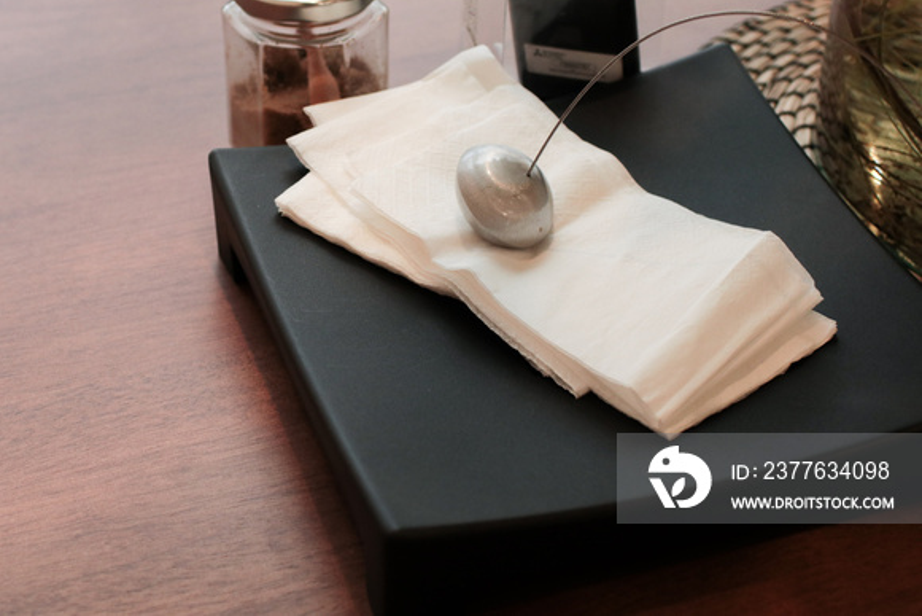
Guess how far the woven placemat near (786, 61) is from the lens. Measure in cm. 73.8 cm
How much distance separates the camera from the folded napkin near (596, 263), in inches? 23.1 in
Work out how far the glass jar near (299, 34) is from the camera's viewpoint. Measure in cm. 66.8 cm
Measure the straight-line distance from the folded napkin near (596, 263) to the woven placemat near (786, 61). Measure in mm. 200 mm
